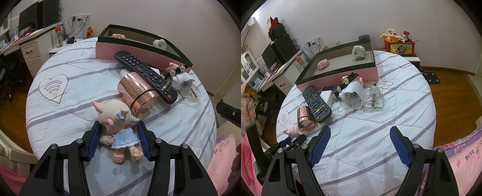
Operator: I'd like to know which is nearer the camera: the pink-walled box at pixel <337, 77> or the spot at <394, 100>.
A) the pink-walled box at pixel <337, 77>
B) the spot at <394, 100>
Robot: B) the spot at <394, 100>
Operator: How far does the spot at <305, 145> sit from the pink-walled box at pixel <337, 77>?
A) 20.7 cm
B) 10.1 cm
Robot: A) 20.7 cm
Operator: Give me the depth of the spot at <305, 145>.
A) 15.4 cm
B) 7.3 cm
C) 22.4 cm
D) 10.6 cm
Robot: B) 7.3 cm
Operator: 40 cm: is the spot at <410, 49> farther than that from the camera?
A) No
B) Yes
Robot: B) Yes
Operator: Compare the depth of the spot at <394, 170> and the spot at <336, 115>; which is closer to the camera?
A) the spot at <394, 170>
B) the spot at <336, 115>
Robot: A) the spot at <394, 170>
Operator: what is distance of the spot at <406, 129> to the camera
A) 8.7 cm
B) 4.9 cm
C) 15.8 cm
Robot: C) 15.8 cm
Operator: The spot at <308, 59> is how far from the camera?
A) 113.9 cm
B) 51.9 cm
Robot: A) 113.9 cm
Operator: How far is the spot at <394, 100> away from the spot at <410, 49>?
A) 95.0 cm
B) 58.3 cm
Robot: A) 95.0 cm
